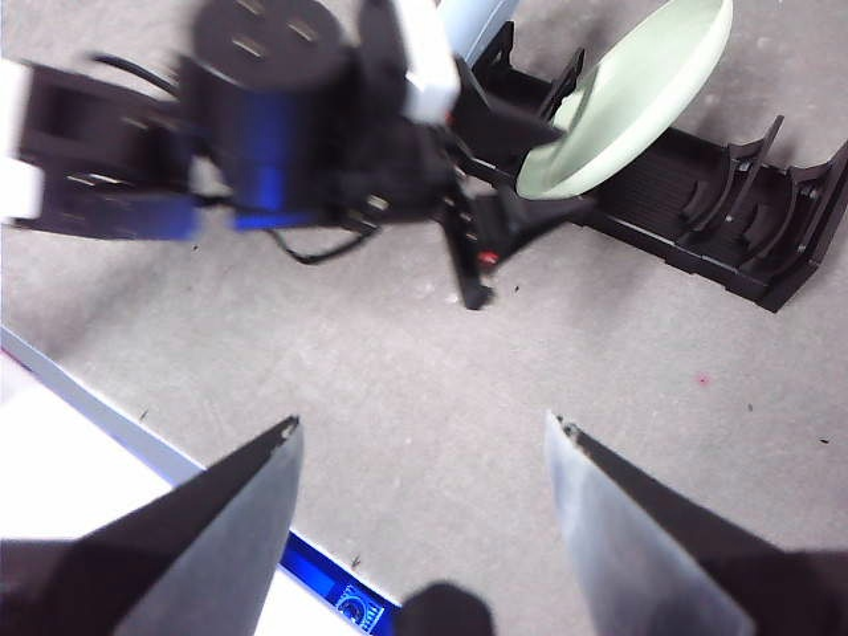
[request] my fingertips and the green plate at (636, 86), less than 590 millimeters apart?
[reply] Yes
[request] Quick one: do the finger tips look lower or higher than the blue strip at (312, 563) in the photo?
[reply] Higher
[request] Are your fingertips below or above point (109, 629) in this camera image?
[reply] Above
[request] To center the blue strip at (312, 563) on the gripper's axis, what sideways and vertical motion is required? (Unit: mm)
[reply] left 89, down 258
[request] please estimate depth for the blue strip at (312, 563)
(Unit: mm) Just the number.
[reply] 442
